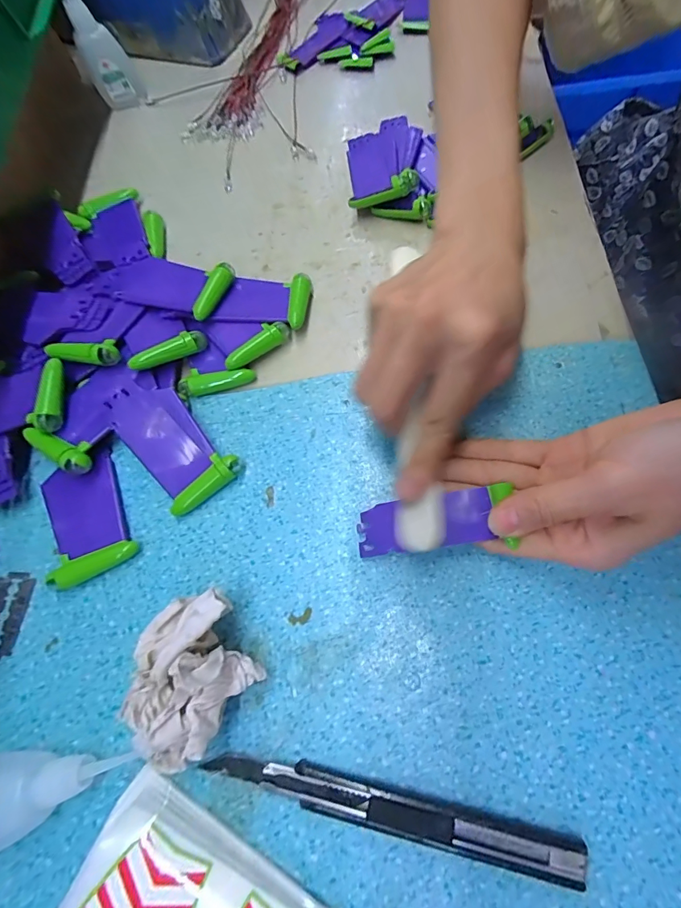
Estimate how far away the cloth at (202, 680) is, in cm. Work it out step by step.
Opposite edges: (231, 607), (132, 735)
Physical size ≈ 7.2 cm
Apparent size = √((231 − 132)² + (735 − 607)²) = 162 px
Focal length ≈ 400 px
Distance from the camera = focal length × physical size / apparent size = 400 × 7.2 / 162 = 17.8 cm
